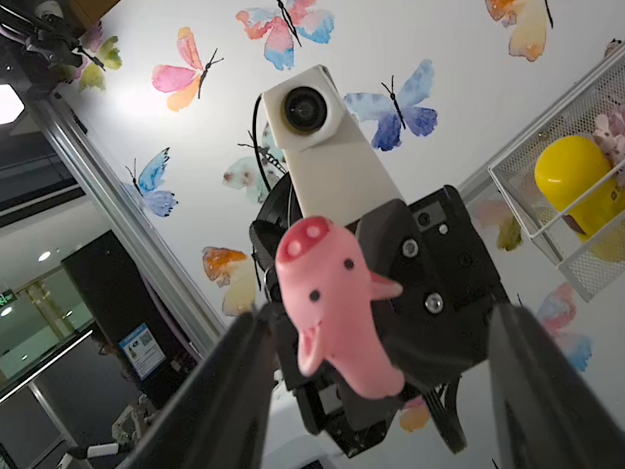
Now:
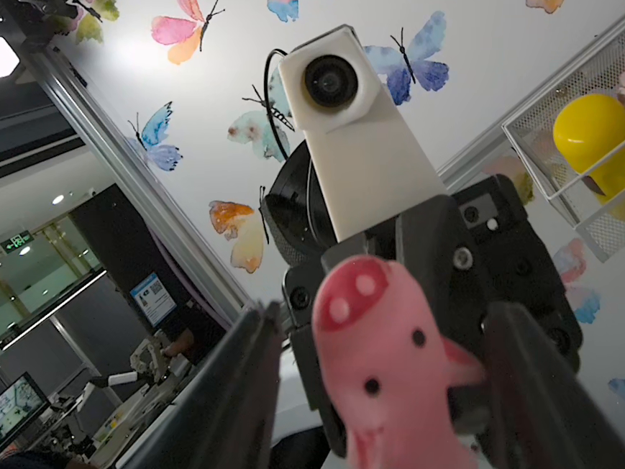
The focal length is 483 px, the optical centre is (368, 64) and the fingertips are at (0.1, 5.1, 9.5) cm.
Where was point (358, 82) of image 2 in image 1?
[327, 108]
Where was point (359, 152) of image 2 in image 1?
[328, 168]
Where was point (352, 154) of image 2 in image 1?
[322, 170]
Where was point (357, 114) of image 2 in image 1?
[326, 134]
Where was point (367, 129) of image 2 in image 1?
[336, 150]
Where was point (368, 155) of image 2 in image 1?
[336, 171]
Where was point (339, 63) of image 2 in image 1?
[311, 93]
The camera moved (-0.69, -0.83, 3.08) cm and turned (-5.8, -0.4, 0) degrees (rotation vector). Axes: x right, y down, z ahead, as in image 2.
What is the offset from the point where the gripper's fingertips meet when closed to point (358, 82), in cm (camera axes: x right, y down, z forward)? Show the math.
Match in image 1: (327, 108)
Lens distortion: small, but non-square pixels can throw off triangulation
Depth by eye ~ 17.2 cm
Right of the camera = (x - centre x) * depth / focal length = (358 - 368) * 17.2 / 483 = -0.4 cm
Down from the camera = (y - centre y) * depth / focal length = (82 - 64) * 17.2 / 483 = 0.6 cm
Offset = (right, down, depth) - fingertips = (-0.4, 0.6, 17.2) - (0.1, 5.1, 9.5) = (-0.5, -4.5, 7.7) cm
Between the fingers? no
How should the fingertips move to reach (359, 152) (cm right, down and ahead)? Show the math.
Match in image 1: (328, 168)
Lens distortion: small
Without the rotation = (328, 168) rotated by (5.8, 0.4, 0) degrees = (332, 118)
Parallax in y = 118 - 152 = -34 px
Pixels from centre = 118 - 64 = 54 px
Depth = (focal length * move down - pixels from centre * move ahead) / parallax = (483 * (-0.83) - 54 * 3.08) / (-34) = (-400.89 - 166.32) / (-34) = -567.21 / (-34) = 16.7 cm
Right of the camera ~ -0.3 cm
Down from the camera ~ 2.8 cm
Offset = (right, down, depth) - fingertips = (-0.3, 2.8, 16.7) - (0.1, 5.1, 9.5) = (-0.4, -2.3, 7.2) cm
Between the fingers? no
